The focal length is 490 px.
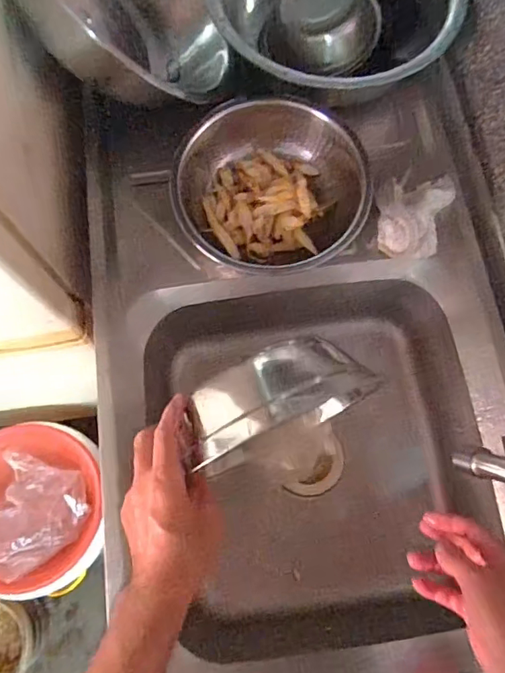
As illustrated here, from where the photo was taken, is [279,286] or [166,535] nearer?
[166,535]

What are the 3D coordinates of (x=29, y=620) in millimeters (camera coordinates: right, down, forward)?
(-501, 639, 1110)

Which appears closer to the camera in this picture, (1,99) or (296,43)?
(1,99)

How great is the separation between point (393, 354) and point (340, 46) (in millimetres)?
451

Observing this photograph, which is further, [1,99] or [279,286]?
[279,286]

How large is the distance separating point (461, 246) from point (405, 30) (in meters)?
0.318

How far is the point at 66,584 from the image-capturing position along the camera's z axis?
1.004 metres

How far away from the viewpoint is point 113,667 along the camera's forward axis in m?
0.346

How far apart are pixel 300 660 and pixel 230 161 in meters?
0.638

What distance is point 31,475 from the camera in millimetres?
1006

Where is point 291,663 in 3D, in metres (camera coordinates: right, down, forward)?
(0.047, 0.394, 0.597)

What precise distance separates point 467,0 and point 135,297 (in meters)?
0.580

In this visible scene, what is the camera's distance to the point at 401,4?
698 mm

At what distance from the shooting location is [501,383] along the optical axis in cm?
59.7

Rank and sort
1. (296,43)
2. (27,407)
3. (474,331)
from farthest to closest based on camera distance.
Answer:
(27,407) → (296,43) → (474,331)

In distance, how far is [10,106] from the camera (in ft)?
1.860

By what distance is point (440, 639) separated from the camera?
23.10 inches

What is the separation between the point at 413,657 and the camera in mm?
590

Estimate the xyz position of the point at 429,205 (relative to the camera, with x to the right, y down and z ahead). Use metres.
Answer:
(0.223, -0.166, 0.623)

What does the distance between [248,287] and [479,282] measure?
300 mm

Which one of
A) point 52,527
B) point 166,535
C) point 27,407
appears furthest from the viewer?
point 27,407

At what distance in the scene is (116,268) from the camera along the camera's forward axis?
0.645 metres

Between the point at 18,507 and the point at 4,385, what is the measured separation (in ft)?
0.949
